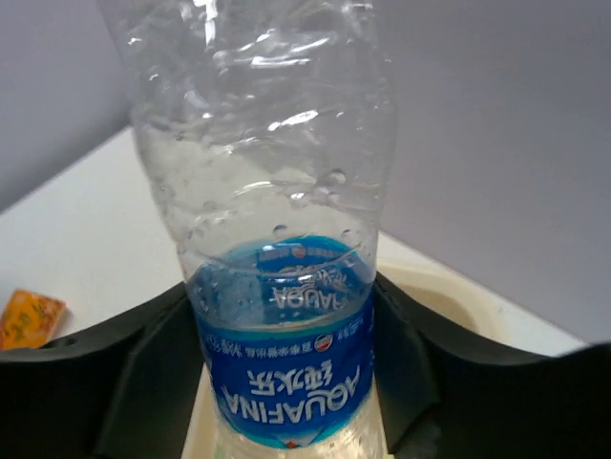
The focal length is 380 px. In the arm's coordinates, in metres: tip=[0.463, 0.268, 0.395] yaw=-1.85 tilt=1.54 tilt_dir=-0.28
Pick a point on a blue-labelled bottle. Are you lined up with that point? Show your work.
Blue-labelled bottle: pixel (277, 295)
Spot straight below the gripper: (303, 438)
Gap right in the image ≈ -0.001 m
Gap up in the image ≈ -0.027 m, ignoring height (the point only appears above the landing spot because of the viewpoint)
Image right, in the arm's axes = (cos(yaw), sin(yaw)) = (cos(-1.85), sin(-1.85)) = (-0.276, -0.961)
Image up, in the arm's axes = (-sin(yaw), cos(yaw)) = (0.961, -0.276)
Move = gap right · image right + gap up · image up = -0.001 · (-0.276, -0.961) + (-0.027) · (0.961, -0.276) = (-0.026, 0.008) m
New position = tip + move = (0.463, 0.268) + (-0.026, 0.008) = (0.437, 0.276) m
Distance to move = √((-0.026)² + 0.008²) = 0.027 m
Lined up (within 0.02 m)? 0.027 ≥ 0.02, so no
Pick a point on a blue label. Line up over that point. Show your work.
Blue label: pixel (289, 387)
Spot straight below the gripper: (303, 438)
Gap right in the image ≈ 0.003 m
Gap up in the image ≈ -0.049 m, ignoring height (the point only appears above the landing spot because of the viewpoint)
Image right, in the arm's axes = (cos(yaw), sin(yaw)) = (cos(-1.85), sin(-1.85)) = (-0.276, -0.961)
Image up, in the arm's axes = (-sin(yaw), cos(yaw)) = (0.961, -0.276)
Move = gap right · image right + gap up · image up = 0.003 · (-0.276, -0.961) + (-0.049) · (0.961, -0.276) = (-0.048, 0.011) m
New position = tip + move = (0.463, 0.268) + (-0.048, 0.011) = (0.415, 0.279) m
Distance to move = √((-0.048)² + 0.011²) = 0.049 m
Lined up to begin with (within 0.02 m)? 0.049 ≥ 0.02, so no
